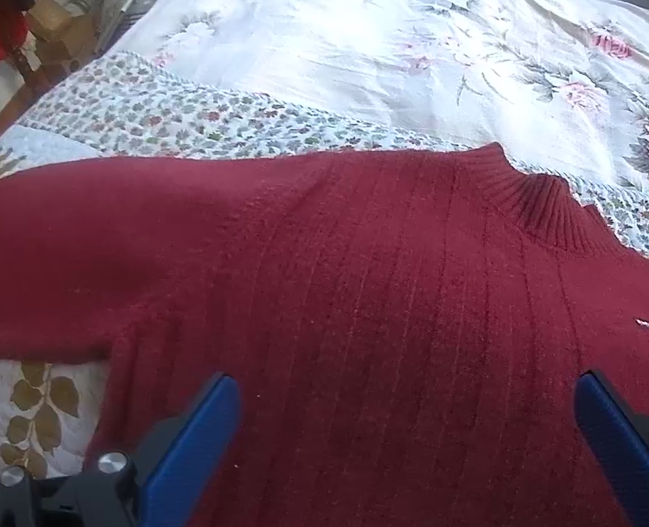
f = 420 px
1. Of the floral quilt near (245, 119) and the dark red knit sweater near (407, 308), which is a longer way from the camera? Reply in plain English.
I'd go with the floral quilt.
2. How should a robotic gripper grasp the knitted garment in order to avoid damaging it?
It should pinch a fold of the fabric gently and lift slowly, so that the knit is neither snagged nor stretched.
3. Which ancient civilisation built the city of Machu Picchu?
Machu Picchu was built by the Inca civilisation.
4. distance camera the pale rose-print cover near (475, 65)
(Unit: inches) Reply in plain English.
Roughly 23.8in.
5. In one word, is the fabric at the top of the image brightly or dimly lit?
Brightly.
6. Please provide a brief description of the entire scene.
A dark red knitted garment with a ribbed collar is spread out over pale fabrics printed with flowers and leaves. Two blue gripper fingers with dark mountings extend into view from the bottom of the image. Some cardboard-coloured items and a bit of bright red are visible in the upper left corner.
